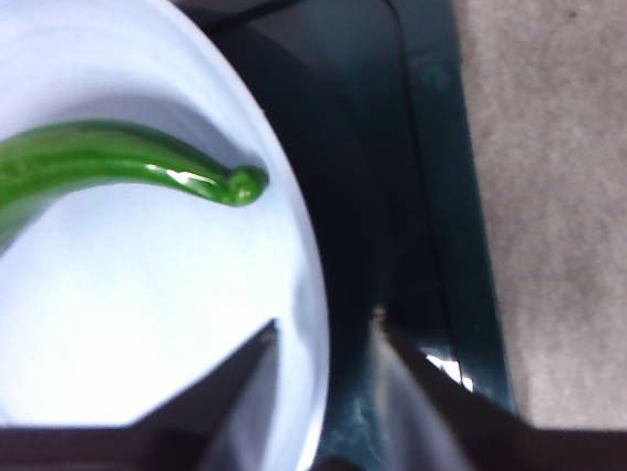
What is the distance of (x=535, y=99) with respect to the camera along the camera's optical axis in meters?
0.12

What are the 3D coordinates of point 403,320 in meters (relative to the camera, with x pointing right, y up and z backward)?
(0.025, -0.024, -0.139)

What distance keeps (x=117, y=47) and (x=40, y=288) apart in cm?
10.1

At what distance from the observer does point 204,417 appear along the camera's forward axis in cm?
8.2

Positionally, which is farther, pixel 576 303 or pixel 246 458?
pixel 576 303

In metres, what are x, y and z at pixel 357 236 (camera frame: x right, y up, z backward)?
(0.012, 0.000, -0.140)

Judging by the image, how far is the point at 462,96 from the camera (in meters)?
0.12

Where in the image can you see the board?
[418, 192]

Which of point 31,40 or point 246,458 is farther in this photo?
point 31,40

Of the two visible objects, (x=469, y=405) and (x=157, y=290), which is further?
(x=157, y=290)

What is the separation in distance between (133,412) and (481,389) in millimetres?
122

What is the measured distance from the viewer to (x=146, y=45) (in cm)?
13.4

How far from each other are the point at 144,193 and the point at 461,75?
4.08 inches

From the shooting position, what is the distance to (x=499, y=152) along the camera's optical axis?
0.12 metres

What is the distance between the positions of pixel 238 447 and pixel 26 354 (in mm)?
147

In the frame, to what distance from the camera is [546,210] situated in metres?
0.12

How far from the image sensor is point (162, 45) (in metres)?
0.13

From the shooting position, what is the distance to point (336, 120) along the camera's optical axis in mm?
137
